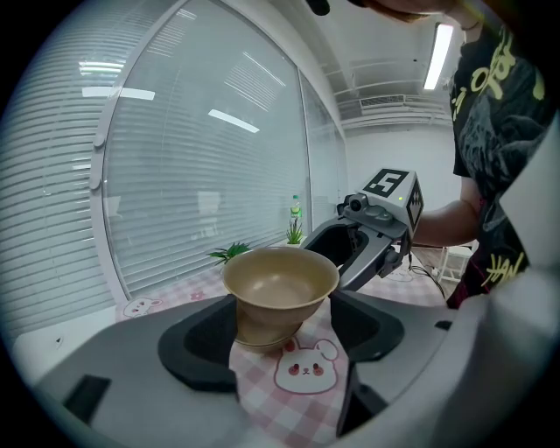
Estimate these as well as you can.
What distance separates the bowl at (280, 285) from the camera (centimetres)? It's 12.5 centimetres away.
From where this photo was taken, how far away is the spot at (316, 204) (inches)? It's roughly 44.2 inches from the lens.
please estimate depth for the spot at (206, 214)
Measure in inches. About 15.5 inches.
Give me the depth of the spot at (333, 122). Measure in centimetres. 174.0 centimetres or so.
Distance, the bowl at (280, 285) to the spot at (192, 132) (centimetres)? Looks like 49.1 centimetres.
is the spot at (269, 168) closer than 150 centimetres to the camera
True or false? true
